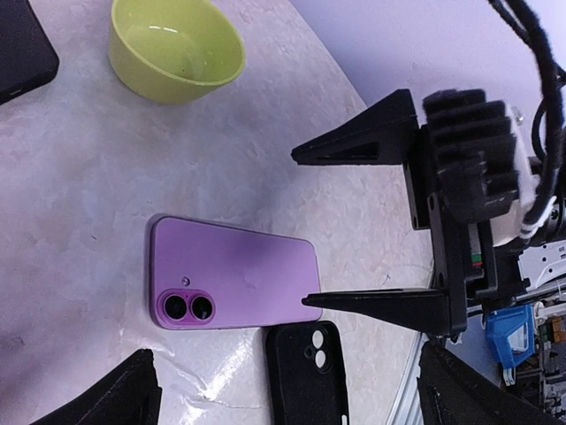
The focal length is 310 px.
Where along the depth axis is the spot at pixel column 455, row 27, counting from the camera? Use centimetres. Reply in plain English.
The spot at pixel column 455, row 27 is at a depth of 42.2 centimetres.
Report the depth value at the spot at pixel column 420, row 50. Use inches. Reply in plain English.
In camera coordinates, the spot at pixel column 420, row 50 has a depth of 18.8 inches.
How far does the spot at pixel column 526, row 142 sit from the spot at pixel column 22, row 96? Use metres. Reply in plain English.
The estimated distance from the spot at pixel column 526, row 142 to the spot at pixel column 22, row 96 is 0.709 metres.
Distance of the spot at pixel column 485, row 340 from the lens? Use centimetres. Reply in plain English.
The distance from the camera to the spot at pixel column 485, row 340 is 60.2 centimetres.
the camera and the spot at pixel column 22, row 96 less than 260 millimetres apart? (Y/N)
Y
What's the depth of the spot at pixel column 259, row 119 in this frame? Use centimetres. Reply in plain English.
From the viewpoint of this photo, the spot at pixel column 259, row 119 is 29.7 centimetres away.
